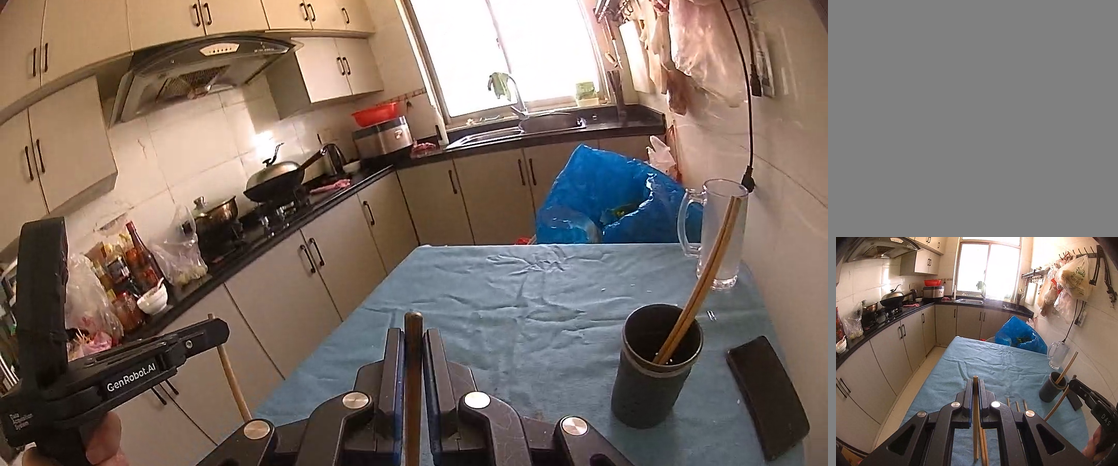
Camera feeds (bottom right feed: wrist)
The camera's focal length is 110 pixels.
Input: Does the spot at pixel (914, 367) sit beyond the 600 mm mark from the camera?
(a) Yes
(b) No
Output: (a)
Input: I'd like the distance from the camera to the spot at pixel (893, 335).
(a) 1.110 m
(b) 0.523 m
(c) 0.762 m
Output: (c)
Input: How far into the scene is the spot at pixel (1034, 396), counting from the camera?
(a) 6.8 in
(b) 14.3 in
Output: (b)
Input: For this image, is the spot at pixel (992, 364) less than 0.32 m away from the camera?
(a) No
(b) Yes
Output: (a)
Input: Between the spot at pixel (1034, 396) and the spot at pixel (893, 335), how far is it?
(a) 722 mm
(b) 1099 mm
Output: (b)
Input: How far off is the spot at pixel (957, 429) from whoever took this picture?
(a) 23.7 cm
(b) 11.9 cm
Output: (a)
